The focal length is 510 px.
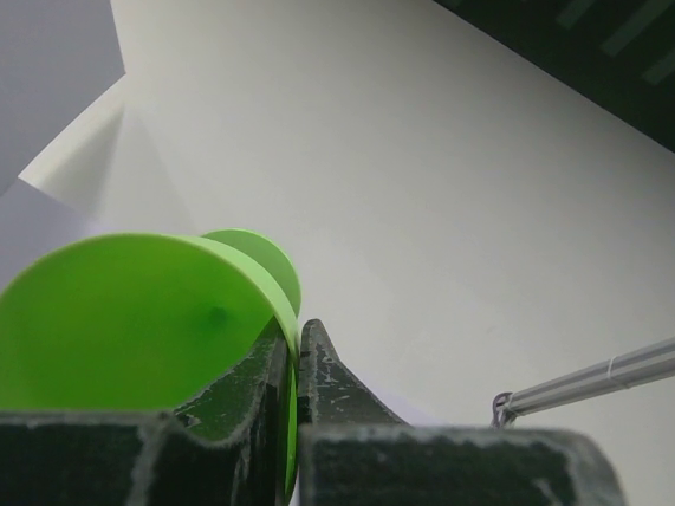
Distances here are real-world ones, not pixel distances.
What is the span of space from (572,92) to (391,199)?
2.709 feet

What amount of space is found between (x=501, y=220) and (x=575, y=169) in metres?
0.350

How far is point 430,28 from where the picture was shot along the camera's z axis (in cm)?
157.6

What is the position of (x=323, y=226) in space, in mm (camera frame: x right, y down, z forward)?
(-33, -59, 1163)

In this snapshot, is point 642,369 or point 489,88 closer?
point 642,369

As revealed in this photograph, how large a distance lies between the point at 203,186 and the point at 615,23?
1353 mm

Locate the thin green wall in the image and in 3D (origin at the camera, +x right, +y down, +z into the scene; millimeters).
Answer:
(128, 323), at (-68, 23, 163)

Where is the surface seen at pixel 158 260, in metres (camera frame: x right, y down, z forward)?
(-0.055, 0.002, 0.154)

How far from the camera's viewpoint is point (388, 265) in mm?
1173

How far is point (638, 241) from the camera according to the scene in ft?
4.802

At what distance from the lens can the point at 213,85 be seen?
123.4 cm

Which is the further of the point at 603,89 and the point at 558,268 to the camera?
the point at 603,89

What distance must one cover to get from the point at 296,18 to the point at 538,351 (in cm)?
107.8

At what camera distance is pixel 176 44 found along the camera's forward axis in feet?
4.116

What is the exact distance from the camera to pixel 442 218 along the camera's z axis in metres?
1.278

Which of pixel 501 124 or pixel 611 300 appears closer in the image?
pixel 611 300

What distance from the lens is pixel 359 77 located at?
54.87 inches

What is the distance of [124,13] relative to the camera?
1.245 metres
